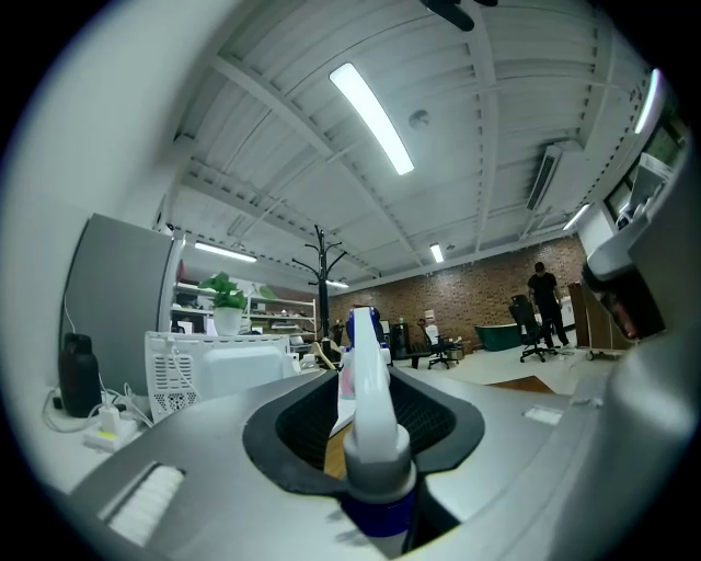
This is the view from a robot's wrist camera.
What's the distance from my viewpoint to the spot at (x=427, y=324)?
Looks like 4.174 metres.
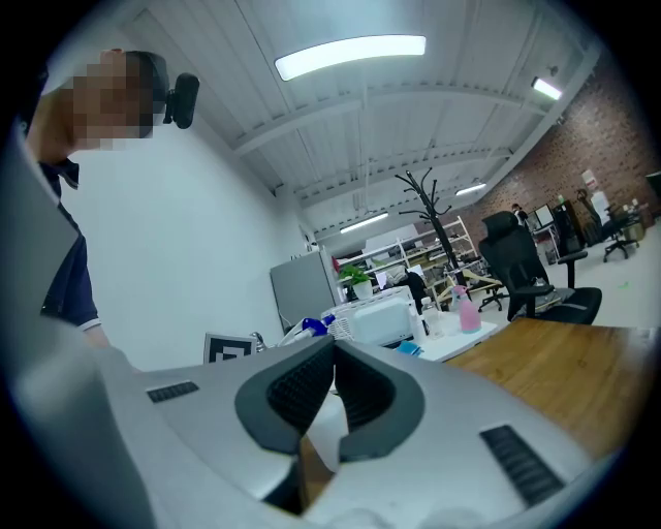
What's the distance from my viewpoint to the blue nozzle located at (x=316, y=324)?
Looks like 0.252 metres.
